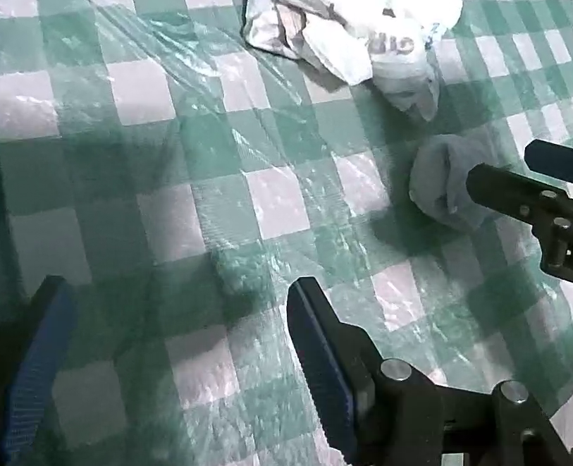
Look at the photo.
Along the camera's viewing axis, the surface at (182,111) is 20.5 centimetres out.
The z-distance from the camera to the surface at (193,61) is 21.0 centimetres.
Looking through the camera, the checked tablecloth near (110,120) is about 18.5 centimetres away.
